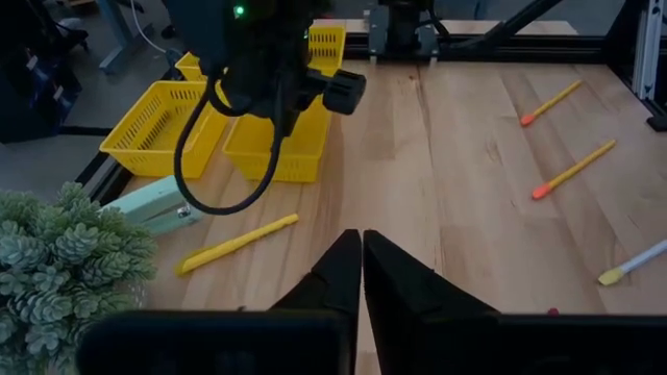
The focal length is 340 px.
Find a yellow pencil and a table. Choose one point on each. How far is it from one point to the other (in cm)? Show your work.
Yellow pencil: pixel (239, 243), depth ≈ 35.5 cm
Table: pixel (448, 166), depth ≈ 43.5 cm
Offset across the image ≈ 26.2 cm
Depth offset = 43.5 − 35.5 = 8.0 cm
Straight-line distance = √(offset across the image² + depth offset²) = √(26.2² + 8.0²) = 27.4 cm
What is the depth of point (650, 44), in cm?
52.2
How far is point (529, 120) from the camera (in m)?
0.487
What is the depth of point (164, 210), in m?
0.358
